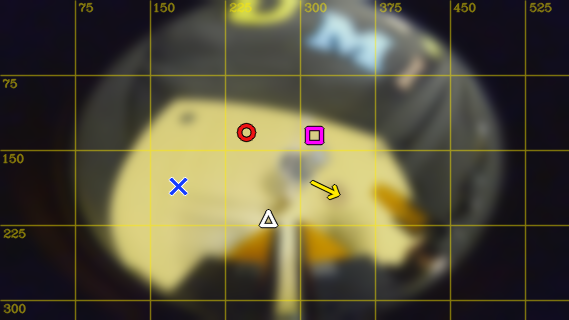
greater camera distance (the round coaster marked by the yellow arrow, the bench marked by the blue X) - The round coaster.
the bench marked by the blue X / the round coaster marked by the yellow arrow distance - 0.39 m.
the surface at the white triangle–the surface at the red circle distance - 0.30 m.
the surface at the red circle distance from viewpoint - 0.42 m.
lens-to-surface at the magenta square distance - 0.51 m.
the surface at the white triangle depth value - 0.26 m.
